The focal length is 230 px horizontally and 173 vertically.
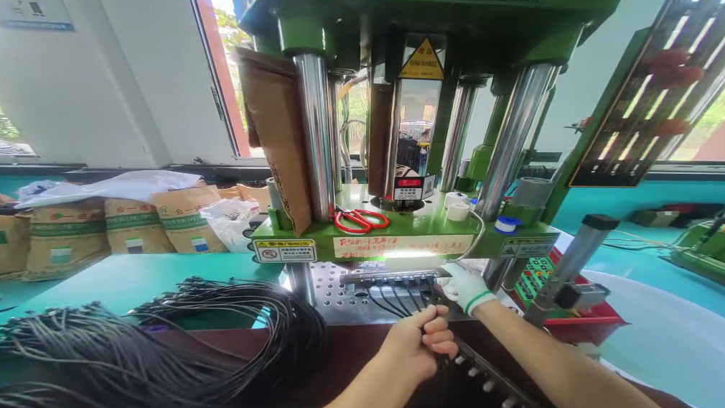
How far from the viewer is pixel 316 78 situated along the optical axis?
0.806ft

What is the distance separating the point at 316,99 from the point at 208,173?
2088 millimetres

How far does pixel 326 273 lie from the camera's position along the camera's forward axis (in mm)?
542

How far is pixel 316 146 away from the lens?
0.939 ft

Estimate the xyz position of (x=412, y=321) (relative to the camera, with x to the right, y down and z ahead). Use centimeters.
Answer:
(6.4, 19.9, 28.9)

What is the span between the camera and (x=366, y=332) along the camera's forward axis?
0.39 m

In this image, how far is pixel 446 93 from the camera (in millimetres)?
318

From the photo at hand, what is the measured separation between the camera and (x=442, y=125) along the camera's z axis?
345mm

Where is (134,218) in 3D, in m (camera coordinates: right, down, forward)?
(-1.512, 0.131, 1.556)

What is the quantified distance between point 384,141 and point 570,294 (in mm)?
423

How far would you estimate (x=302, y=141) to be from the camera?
11.28 inches

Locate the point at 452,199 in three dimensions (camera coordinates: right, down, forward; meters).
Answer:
(0.161, -0.012, 0.393)

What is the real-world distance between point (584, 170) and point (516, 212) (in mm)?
114

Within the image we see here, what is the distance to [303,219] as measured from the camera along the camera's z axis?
0.32 m

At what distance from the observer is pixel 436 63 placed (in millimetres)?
261
